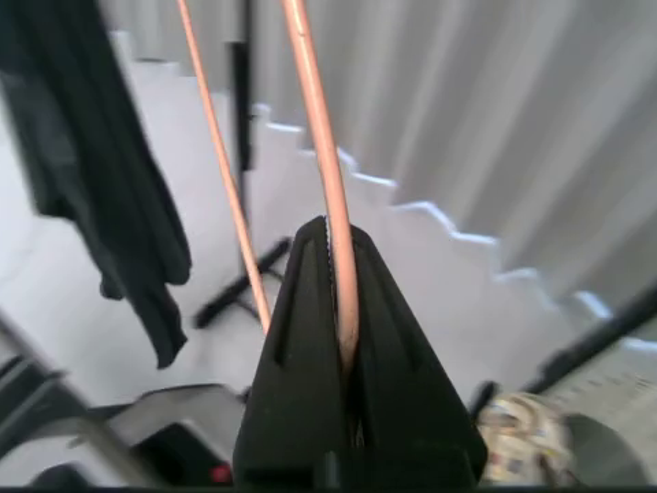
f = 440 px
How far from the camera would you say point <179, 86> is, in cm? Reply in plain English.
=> Along the camera's viewing axis, point <179, 86> is 185.7 cm out.
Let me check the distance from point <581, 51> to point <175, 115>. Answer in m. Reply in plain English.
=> As the crow flies, point <581, 51> to point <175, 115> is 1.394 m.
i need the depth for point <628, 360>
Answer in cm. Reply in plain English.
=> The estimated depth of point <628, 360> from the camera is 133.7 cm.
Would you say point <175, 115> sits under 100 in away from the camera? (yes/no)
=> yes
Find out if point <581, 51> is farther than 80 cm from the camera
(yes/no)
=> yes
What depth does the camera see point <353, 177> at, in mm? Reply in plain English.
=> Point <353, 177> is at a depth of 1651 mm.
